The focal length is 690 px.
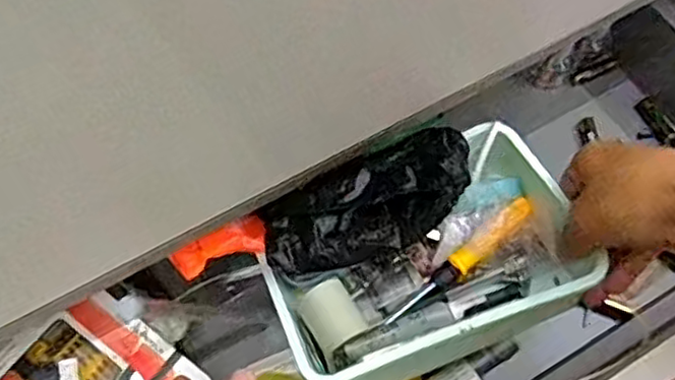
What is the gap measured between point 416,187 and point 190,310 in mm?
244

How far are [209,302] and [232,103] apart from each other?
238mm

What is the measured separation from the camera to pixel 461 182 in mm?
432

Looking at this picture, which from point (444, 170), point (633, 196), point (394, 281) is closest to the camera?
point (633, 196)

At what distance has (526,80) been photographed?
2.415 ft

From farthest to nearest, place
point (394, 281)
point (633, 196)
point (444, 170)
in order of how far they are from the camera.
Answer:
point (394, 281) → point (444, 170) → point (633, 196)

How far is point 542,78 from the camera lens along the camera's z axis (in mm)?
736

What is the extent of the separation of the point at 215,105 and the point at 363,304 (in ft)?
1.060

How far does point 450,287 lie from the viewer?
481mm

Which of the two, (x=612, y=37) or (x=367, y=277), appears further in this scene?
(x=612, y=37)

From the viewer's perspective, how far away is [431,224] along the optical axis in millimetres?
440

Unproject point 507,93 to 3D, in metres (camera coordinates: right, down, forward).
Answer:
(0.181, -0.102, 0.730)

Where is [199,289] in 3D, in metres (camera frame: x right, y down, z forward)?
(-0.118, 0.085, 0.587)

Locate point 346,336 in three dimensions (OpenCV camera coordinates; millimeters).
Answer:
(6, 96, 451)

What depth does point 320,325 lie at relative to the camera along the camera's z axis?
0.455 metres

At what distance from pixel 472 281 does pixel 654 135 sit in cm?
36.8

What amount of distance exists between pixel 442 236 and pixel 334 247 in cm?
8.6

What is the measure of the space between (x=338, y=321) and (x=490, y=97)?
0.371 metres

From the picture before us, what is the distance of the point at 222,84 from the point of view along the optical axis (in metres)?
0.718

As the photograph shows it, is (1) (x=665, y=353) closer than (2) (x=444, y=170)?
No

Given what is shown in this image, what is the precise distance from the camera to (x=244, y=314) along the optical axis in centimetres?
59.5

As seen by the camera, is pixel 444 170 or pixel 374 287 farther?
pixel 374 287

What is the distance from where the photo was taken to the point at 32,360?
0.508 m
